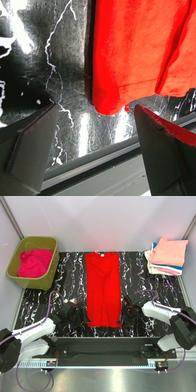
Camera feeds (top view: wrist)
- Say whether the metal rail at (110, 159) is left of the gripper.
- Nope
